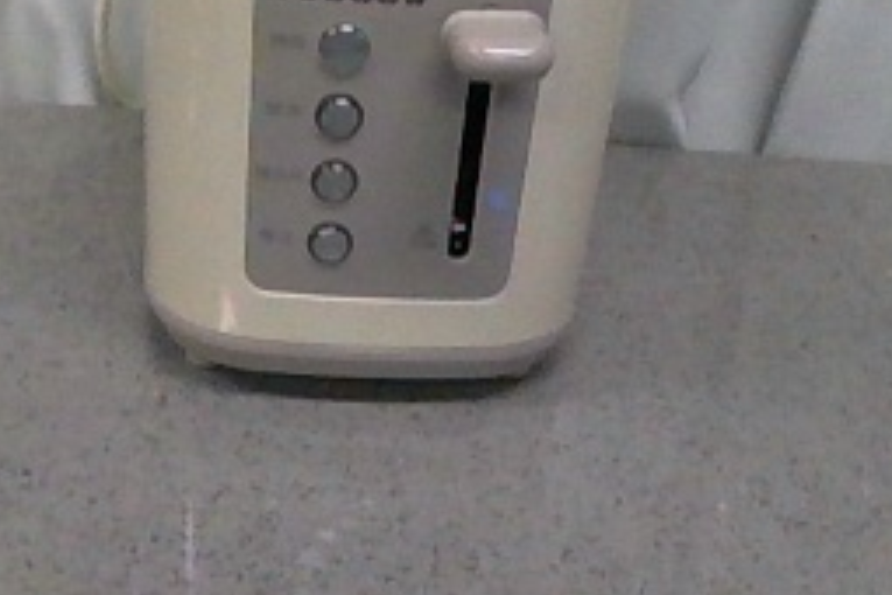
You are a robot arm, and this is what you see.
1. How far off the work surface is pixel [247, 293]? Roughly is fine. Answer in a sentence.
Pixel [247, 293] is 0.05m above the work surface.
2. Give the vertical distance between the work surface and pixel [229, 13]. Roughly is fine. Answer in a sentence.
Relative to the work surface, the height of pixel [229, 13] is 0.14m.
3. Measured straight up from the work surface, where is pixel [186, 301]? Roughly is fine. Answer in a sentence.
Relative to the work surface, the height of pixel [186, 301] is 0.04m.
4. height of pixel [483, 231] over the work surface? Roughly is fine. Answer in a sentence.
Pixel [483, 231] is 0.07m above the work surface.
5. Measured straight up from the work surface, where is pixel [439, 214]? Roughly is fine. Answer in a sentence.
Measured up from the work surface, pixel [439, 214] is at 0.08m.
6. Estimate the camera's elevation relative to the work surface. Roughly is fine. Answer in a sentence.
The lens's height over the work surface is 0.26m.
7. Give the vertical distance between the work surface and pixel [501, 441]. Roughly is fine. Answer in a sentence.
Pixel [501, 441] is 0.00m above the work surface.
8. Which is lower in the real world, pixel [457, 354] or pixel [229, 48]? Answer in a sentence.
The one that's lower is pixel [457, 354].
